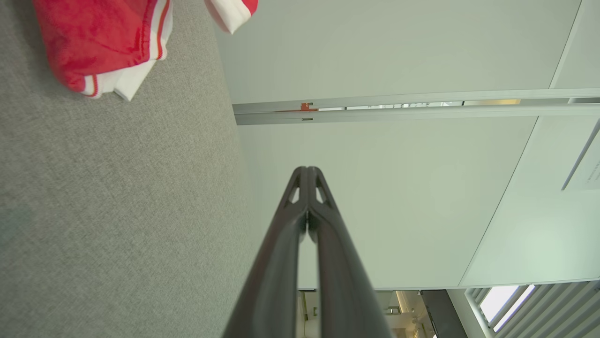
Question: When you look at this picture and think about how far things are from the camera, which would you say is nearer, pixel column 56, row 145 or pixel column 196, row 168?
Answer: pixel column 56, row 145

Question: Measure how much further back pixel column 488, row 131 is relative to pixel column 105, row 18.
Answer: 603 mm

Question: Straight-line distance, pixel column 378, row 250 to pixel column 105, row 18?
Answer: 1115 mm

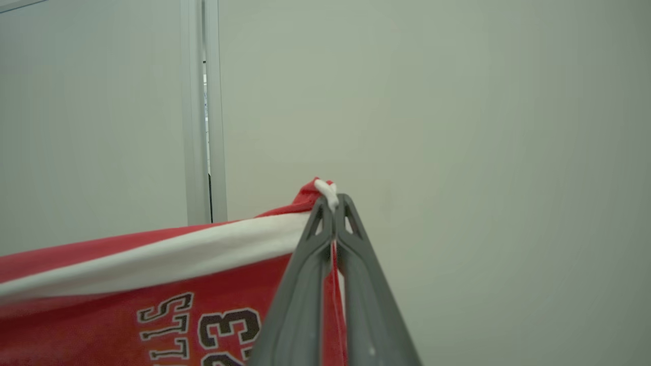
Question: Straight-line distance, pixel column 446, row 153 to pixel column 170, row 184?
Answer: 527 mm

